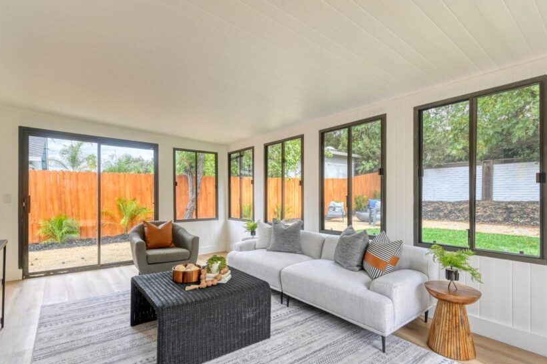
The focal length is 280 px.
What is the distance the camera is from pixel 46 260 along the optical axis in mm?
4078

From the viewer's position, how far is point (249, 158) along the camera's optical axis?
5785 mm

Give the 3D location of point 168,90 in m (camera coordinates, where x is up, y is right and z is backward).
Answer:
(1.02, -1.18, -3.11)

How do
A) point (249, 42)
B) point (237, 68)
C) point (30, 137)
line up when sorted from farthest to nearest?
point (30, 137)
point (237, 68)
point (249, 42)

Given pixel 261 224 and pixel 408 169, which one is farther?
pixel 261 224

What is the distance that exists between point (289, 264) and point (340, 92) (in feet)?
6.81

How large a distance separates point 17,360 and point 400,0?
3.68m

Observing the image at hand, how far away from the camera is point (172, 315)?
6.14ft

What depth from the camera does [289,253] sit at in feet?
12.3

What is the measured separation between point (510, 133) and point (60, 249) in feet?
19.5

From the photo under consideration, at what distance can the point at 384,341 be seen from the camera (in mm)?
2241

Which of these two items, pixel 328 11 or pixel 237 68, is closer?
pixel 328 11

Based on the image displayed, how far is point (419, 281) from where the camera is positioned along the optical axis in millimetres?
2624

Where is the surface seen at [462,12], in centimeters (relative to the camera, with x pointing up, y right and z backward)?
(107, 120, -194)

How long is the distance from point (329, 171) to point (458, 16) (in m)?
2.48

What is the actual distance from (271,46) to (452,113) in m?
2.09

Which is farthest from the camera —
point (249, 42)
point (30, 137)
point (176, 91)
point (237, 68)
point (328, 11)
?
point (30, 137)

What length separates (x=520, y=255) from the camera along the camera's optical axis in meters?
2.57

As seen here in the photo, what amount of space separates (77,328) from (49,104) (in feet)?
9.49

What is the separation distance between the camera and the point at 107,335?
7.70 feet

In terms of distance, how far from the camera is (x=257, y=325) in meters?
2.34

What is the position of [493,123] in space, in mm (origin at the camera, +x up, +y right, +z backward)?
(539, 2080, -2840)

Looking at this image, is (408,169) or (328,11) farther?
(408,169)
